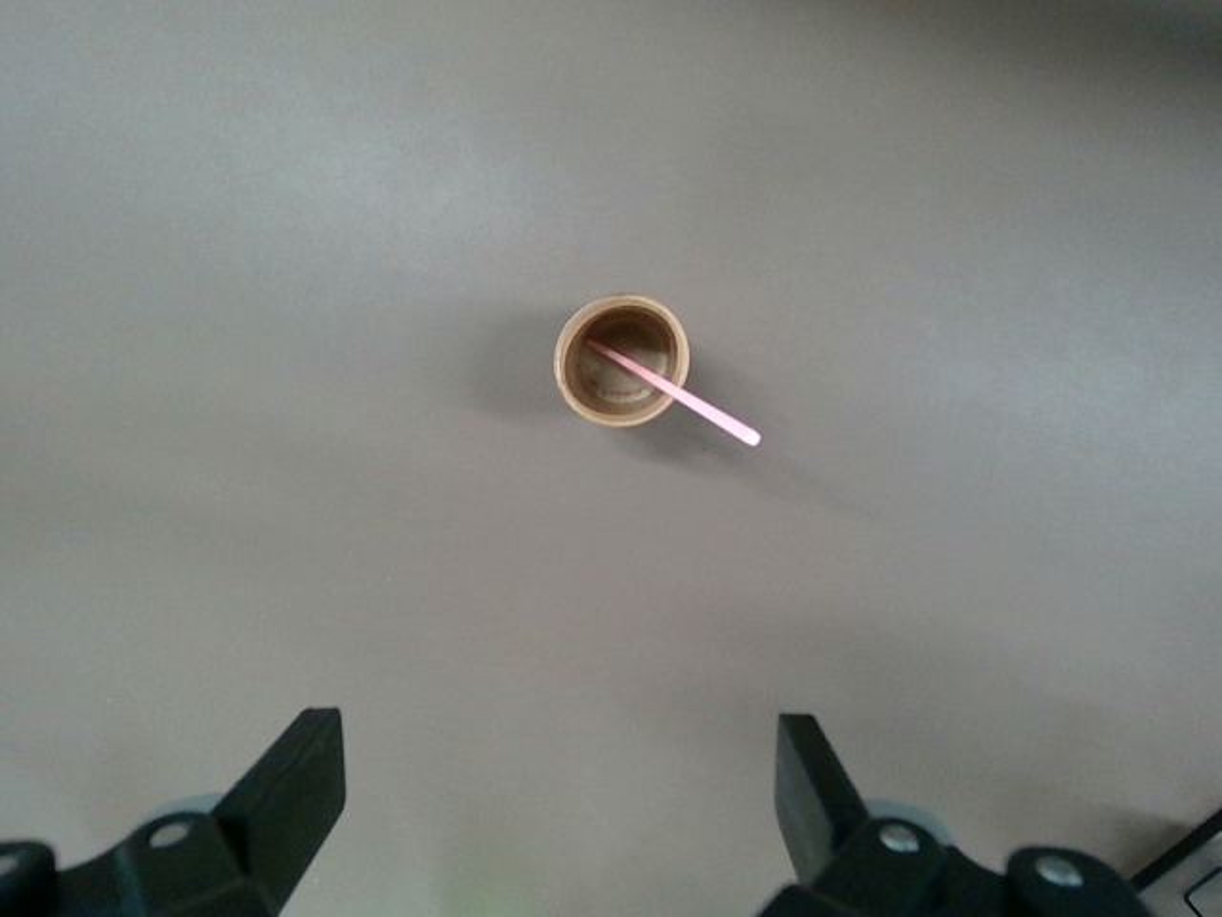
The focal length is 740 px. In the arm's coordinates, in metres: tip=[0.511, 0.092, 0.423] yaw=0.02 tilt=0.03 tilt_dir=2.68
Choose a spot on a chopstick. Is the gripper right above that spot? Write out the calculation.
Chopstick: pixel (697, 405)
Spot straight below the gripper: (613, 482)
Gap right in the image ≈ 0.059 m
Gap up in the image ≈ 0.063 m
Image right, in the arm's axes = (cos(yaw), sin(yaw)) = (cos(0.02), sin(0.02)) = (1.000, 0.020)
Image up, in the arm's axes = (-sin(yaw), cos(yaw)) = (-0.020, 1.000)
Move = gap right * image right + gap up * image up = 0.059 * (1.000, 0.020) + 0.063 * (-0.020, 1.000) = (0.058, 0.064) m
Goal = tip + move = (0.511, 0.092) + (0.058, 0.064) = (0.569, 0.156) m
Distance to move = sqrt(0.058^2 + 0.064^2) = 0.086 m
Lined up (within 0.02 m)? 0.086 >= 0.02, so no
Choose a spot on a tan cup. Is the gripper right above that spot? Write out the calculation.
Tan cup: pixel (621, 362)
Spot straight below the gripper: (613, 482)
Gap right in the image ≈ 0.009 m
Gap up in the image ≈ 0.094 m
Image right, in the arm's axes = (cos(yaw), sin(yaw)) = (cos(0.02), sin(0.02)) = (1.000, 0.020)
Image up, in the arm's axes = (-sin(yaw), cos(yaw)) = (-0.020, 1.000)
Move = gap right * image right + gap up * image up = 0.009 * (1.000, 0.020) + 0.094 * (-0.020, 1.000) = (0.007, 0.094) m
Goal = tip + move = (0.511, 0.092) + (0.007, 0.094) = (0.518, 0.186) m
Distance to move = sqrt(0.007^2 + 0.094^2) = 0.094 m
Lined up (within 0.02 m)? 0.094 >= 0.02, so no
